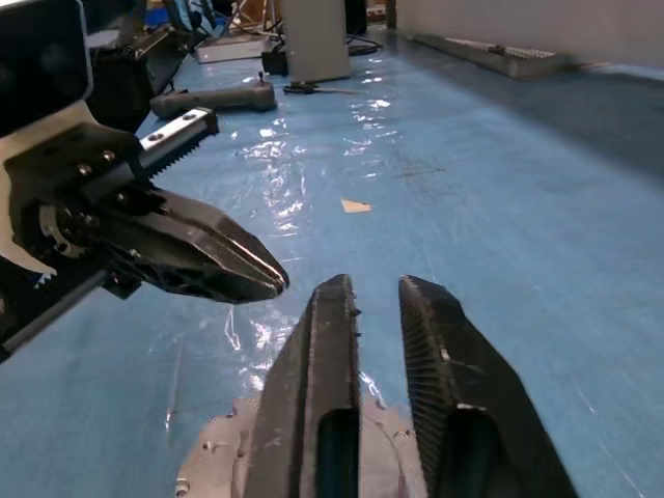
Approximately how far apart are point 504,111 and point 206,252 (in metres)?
0.572

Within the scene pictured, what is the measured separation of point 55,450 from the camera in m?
0.211

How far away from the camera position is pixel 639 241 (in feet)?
1.011

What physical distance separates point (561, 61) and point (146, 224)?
0.816m

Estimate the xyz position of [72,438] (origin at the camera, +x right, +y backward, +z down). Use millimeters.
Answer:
(-136, -216, 100)

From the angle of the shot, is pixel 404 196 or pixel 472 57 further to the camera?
pixel 472 57

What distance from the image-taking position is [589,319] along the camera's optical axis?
25.1 centimetres

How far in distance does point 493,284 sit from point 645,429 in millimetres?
116

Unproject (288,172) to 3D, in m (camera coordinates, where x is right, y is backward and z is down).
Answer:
(-0.042, -0.467, -0.090)

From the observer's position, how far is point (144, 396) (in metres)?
0.234

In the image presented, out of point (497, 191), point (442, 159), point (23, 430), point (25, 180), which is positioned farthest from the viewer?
point (442, 159)

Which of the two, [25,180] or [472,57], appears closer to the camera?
[25,180]

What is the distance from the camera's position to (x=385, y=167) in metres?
0.454

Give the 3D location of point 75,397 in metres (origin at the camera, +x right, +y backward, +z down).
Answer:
(-0.147, -0.238, 0.086)

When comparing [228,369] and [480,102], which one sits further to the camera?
[480,102]

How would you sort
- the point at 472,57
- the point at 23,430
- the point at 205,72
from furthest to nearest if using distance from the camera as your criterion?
1. the point at 205,72
2. the point at 472,57
3. the point at 23,430

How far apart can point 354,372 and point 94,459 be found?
203mm

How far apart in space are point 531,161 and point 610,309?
228 millimetres

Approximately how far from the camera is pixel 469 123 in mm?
546

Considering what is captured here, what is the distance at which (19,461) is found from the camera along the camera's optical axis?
208mm

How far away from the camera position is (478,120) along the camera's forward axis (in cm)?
55.4

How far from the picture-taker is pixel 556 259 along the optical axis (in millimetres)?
300

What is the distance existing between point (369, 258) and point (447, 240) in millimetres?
68
